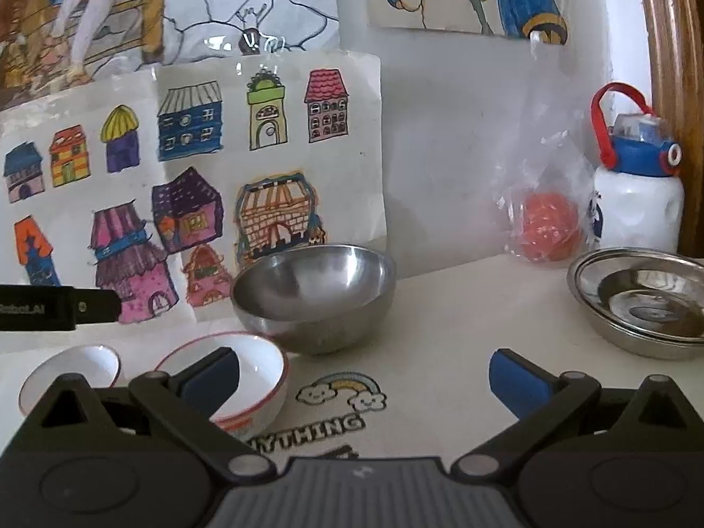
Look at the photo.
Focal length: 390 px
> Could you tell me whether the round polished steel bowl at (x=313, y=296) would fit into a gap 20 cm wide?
yes
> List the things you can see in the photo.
There are metal bowls, white bowls, a white bottle with a blue and red lid, a clear plastic bag with something red in it, and colourful drawings of houses on the wall.
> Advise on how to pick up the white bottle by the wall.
Grip it firmly around its white body and keep it upright, in case there is liquid inside.
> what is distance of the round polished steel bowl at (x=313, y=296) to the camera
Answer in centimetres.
Roughly 31.5 cm from the viewpoint.
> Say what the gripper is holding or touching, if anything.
Nothing; its jaws are open and empty.
